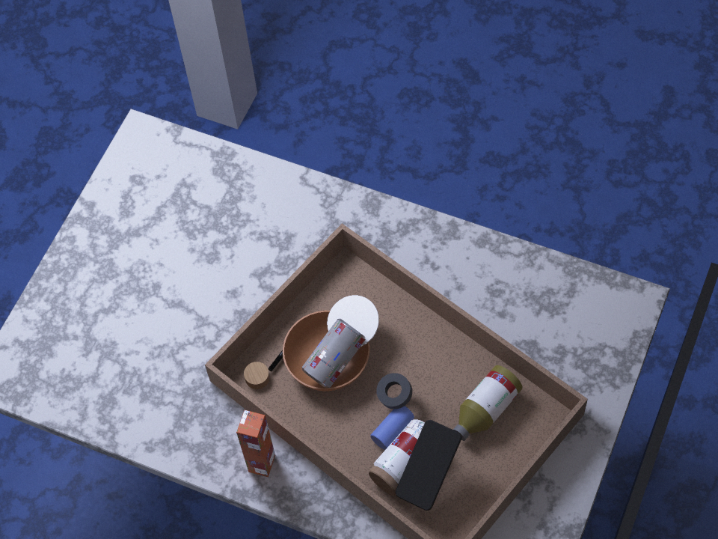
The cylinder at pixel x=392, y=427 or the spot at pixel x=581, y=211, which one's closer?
the cylinder at pixel x=392, y=427

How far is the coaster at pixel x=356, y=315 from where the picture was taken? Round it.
approximately 2.8 m

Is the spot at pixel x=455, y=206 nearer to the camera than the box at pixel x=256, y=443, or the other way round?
the box at pixel x=256, y=443

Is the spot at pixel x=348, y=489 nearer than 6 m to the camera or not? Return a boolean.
true

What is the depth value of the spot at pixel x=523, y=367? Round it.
approximately 2.7 m

